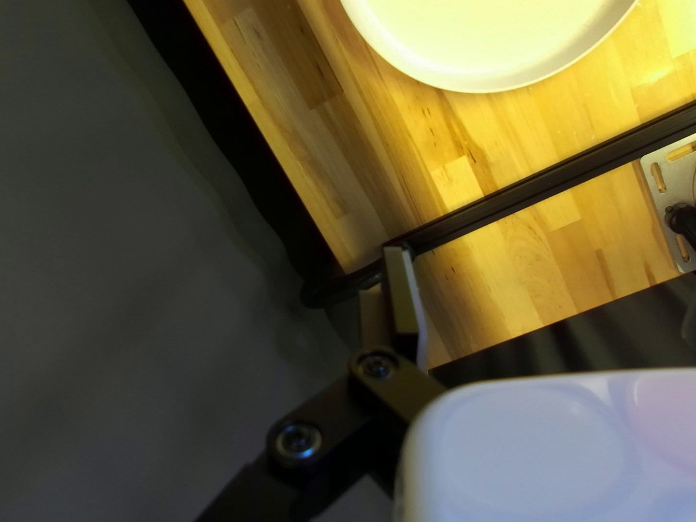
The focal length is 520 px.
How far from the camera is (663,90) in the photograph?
0.433 metres

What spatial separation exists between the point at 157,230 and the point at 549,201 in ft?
1.161

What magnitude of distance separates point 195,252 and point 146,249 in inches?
2.47

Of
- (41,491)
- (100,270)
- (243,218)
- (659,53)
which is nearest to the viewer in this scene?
(41,491)

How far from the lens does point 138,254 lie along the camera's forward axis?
0.410 m

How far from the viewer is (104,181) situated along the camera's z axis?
412 millimetres

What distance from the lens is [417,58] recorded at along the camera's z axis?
0.432m

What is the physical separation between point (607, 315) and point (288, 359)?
329 mm

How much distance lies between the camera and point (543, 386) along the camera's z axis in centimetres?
7.7

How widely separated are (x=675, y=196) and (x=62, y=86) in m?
0.532

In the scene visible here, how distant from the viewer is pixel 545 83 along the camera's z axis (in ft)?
1.436

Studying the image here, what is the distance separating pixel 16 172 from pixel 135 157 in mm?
131

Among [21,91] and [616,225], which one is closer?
[21,91]

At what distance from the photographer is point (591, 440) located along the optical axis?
0.223 ft

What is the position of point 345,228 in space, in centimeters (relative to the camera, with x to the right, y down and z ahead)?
(-0.2, -3.2, 50.3)

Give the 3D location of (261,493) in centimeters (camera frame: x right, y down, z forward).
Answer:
(-1.5, 3.9, 8.5)

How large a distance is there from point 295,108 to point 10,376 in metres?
0.303

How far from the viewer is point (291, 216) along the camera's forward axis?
0.618 meters

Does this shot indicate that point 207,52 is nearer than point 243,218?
Yes

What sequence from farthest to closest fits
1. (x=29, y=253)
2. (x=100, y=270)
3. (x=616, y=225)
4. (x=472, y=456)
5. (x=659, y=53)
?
1. (x=616, y=225)
2. (x=659, y=53)
3. (x=100, y=270)
4. (x=29, y=253)
5. (x=472, y=456)

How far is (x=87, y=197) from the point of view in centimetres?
38.6

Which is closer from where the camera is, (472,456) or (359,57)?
(472,456)

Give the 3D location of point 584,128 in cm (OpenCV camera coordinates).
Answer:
(20.4, -11.4, 45.0)
